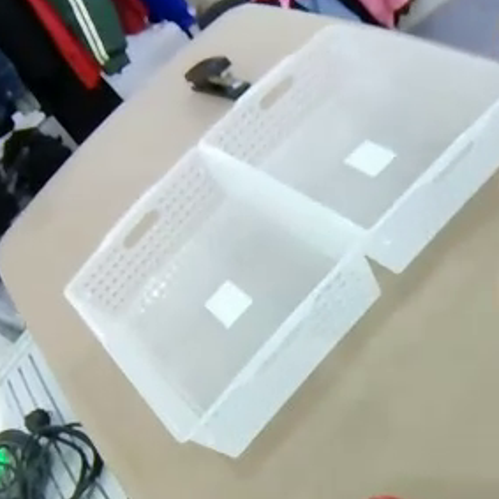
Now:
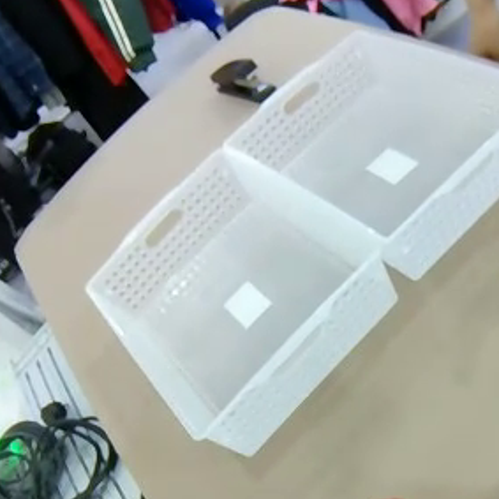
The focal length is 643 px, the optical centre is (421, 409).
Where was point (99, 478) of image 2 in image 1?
[85, 485]
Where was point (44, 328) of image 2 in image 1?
[25, 335]
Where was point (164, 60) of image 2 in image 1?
[138, 62]
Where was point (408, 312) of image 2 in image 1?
[391, 305]
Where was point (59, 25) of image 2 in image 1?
[31, 30]
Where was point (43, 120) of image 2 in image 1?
[18, 127]
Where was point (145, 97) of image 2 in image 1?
[119, 99]
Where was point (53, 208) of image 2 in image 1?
[30, 214]
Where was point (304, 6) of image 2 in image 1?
[276, 2]
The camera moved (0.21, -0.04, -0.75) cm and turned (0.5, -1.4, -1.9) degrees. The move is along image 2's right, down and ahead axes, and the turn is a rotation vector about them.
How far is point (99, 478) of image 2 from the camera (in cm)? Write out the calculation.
In image 1: (85, 485)
Lens distortion: too large to triangulate
Estimated depth: about 77.6 cm
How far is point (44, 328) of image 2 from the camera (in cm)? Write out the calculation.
In image 1: (25, 335)
Lens distortion: too large to triangulate
Estimated depth: about 99.1 cm
